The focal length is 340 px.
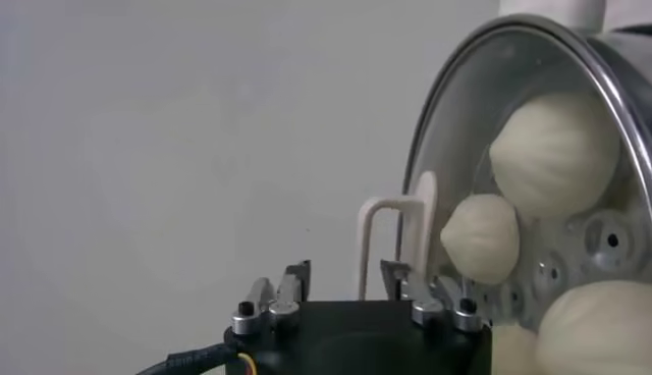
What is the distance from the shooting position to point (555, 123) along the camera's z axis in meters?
0.187

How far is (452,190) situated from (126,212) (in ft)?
1.661

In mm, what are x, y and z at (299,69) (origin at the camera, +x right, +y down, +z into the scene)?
(-47, -186, 515)

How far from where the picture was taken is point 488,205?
265 millimetres

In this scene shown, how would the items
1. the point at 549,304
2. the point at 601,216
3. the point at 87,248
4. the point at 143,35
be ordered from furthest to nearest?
1. the point at 87,248
2. the point at 143,35
3. the point at 549,304
4. the point at 601,216

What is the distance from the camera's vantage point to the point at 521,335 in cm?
22.3

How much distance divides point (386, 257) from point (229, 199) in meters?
0.275

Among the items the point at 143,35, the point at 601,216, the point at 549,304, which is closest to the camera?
the point at 601,216

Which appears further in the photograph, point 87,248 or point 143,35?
point 87,248

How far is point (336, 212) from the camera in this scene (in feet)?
1.800

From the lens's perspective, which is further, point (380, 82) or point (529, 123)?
point (380, 82)

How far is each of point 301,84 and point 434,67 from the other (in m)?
0.211

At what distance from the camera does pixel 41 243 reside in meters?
0.548

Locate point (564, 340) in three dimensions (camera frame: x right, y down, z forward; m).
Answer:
(0.110, 0.070, 0.155)

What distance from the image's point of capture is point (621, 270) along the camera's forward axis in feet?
0.557

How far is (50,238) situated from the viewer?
0.548 metres

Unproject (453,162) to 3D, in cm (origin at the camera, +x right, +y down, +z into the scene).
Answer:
(10.8, -2.4, 29.1)

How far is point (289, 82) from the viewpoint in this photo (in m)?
0.517

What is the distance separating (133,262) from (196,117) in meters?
0.264

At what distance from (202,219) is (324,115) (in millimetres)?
260

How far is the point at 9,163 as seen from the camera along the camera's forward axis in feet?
1.735

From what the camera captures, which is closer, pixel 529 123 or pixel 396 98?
pixel 529 123

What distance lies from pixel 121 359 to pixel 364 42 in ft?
2.213
